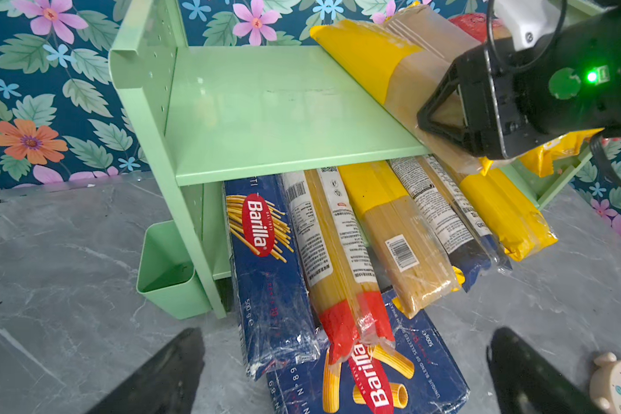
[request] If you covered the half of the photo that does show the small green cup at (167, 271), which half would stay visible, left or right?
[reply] right
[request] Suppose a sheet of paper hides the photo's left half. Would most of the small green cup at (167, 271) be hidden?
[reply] yes
